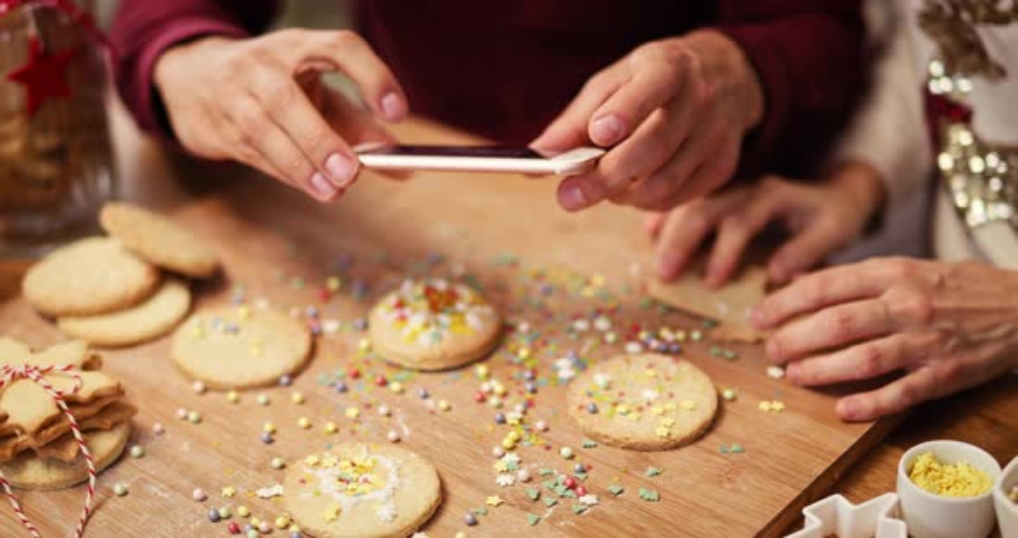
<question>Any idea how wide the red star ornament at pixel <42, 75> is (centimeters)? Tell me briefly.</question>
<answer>The breadth of the red star ornament at pixel <42, 75> is about 4 cm.</answer>
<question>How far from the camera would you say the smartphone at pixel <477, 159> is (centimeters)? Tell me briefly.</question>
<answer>The camera is separated from the smartphone at pixel <477, 159> by 84 cm.</answer>
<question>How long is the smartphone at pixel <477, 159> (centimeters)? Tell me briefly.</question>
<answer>A ruler laid along the smartphone at pixel <477, 159> would read about 13 cm.</answer>
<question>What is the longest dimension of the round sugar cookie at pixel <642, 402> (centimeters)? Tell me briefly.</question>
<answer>Along its longest axis, the round sugar cookie at pixel <642, 402> measures 8 cm.</answer>
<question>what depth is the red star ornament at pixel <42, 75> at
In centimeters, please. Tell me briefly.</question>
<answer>The red star ornament at pixel <42, 75> appears at a camera distance of 98 cm.</answer>
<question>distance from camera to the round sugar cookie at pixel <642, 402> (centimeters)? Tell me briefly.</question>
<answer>Along the camera's viewing axis, the round sugar cookie at pixel <642, 402> is 89 cm out.</answer>
